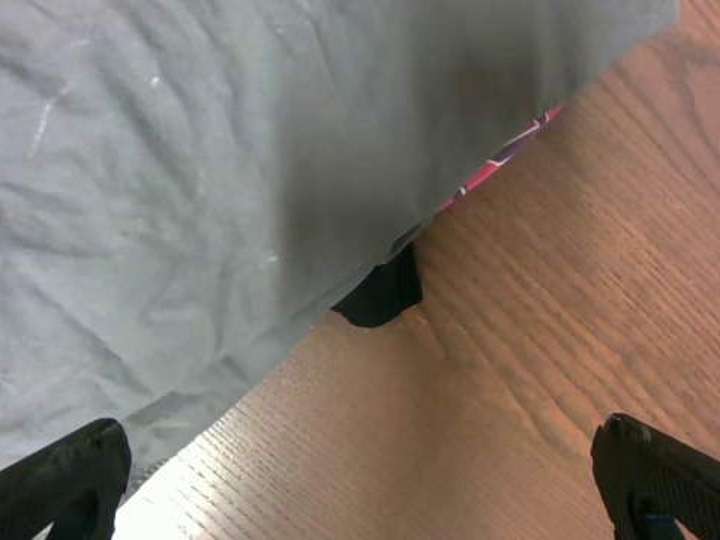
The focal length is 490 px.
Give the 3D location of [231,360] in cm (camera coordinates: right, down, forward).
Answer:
(-5.9, 4.2, 22.6)

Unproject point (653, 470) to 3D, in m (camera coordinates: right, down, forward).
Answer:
(0.047, 0.032, 0.076)

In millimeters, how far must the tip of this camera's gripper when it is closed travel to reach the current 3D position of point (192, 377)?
149

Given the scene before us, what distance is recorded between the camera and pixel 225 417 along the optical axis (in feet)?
0.842

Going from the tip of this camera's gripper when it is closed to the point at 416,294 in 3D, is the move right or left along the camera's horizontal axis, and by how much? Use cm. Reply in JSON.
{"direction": "right", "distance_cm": 3.1}

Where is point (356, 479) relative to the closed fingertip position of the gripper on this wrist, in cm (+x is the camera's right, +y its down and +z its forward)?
(-0.2, 8.0, 17.0)

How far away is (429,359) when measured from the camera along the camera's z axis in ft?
0.907

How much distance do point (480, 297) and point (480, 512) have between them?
122 mm

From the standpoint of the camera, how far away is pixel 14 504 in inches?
2.61

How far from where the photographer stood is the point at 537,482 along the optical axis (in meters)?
0.282

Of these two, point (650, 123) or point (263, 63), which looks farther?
point (650, 123)

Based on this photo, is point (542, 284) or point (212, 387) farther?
point (542, 284)

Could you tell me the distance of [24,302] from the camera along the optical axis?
0.210 meters

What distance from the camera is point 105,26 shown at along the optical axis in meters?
0.225

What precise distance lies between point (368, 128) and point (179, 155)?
0.296 feet

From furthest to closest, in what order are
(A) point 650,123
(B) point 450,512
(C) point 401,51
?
(A) point 650,123, (B) point 450,512, (C) point 401,51

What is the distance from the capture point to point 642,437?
0.270ft

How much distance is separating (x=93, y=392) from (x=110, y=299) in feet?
0.137

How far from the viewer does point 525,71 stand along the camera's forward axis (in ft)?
0.835

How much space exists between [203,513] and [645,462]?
0.235 metres

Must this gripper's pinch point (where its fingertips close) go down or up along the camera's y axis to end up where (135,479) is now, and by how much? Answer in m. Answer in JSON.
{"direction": "down", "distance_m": 0.064}

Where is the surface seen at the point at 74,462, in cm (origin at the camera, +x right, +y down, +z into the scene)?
(-4.6, 3.1, 7.9)

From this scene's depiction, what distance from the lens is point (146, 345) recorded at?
8.58 inches

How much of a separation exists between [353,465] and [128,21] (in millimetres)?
250

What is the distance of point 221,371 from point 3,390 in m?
0.091

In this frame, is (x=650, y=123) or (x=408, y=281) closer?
(x=408, y=281)

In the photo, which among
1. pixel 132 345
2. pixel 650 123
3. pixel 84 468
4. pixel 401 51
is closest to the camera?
pixel 84 468
